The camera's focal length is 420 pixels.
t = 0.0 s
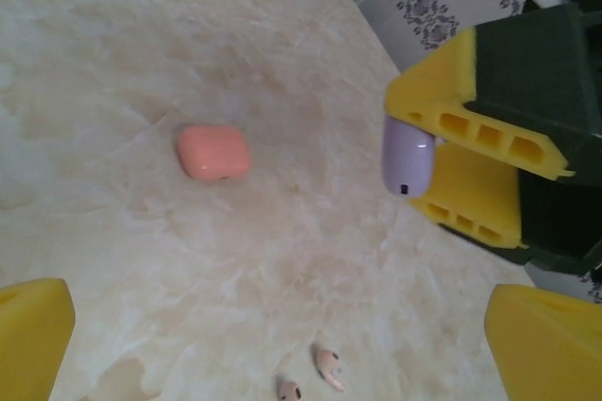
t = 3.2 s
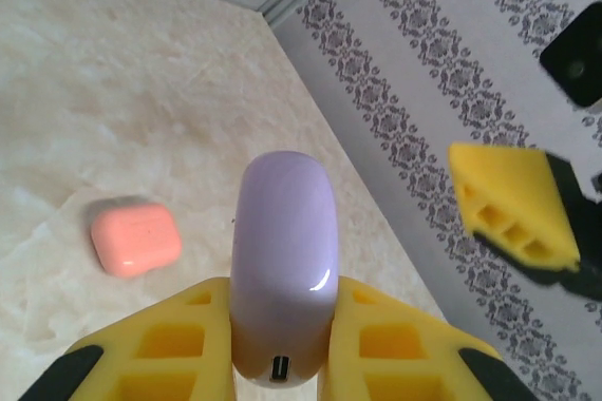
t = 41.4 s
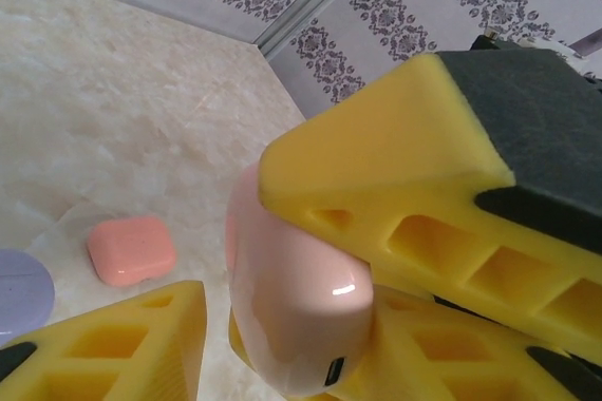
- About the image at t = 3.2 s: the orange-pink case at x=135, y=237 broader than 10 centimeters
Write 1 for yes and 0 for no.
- 0
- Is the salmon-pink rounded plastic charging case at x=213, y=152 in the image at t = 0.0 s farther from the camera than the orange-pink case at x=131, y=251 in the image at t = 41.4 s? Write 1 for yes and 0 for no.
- 1
